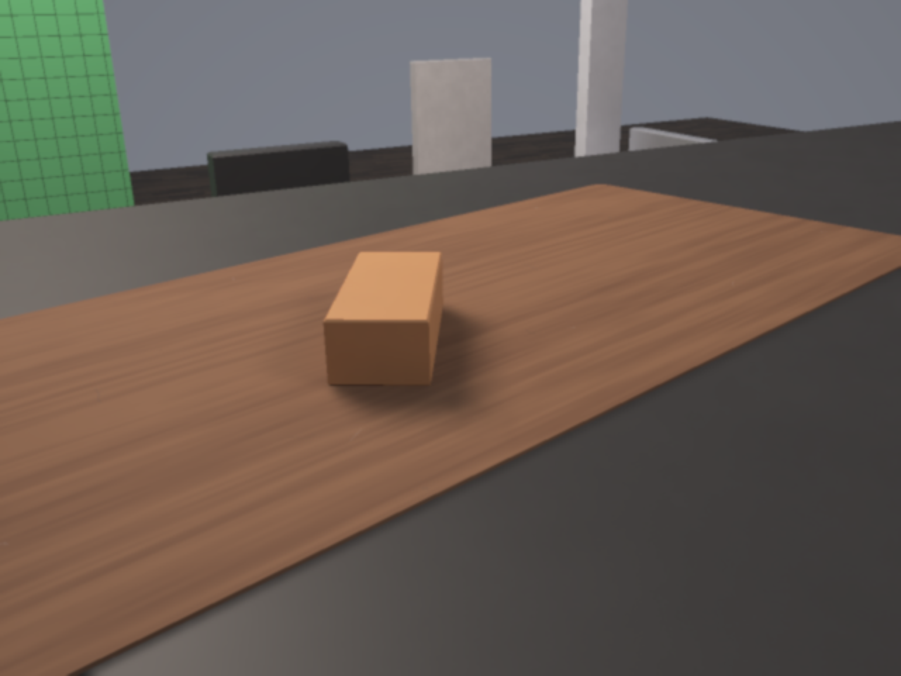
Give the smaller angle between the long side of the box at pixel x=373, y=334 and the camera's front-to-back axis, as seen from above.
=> 3°.
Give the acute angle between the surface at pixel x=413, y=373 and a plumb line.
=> 0°.
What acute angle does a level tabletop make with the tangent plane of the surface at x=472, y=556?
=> 0°.
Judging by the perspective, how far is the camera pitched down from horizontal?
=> 22°.
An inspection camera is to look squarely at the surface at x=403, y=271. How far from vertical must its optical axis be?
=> 0°.
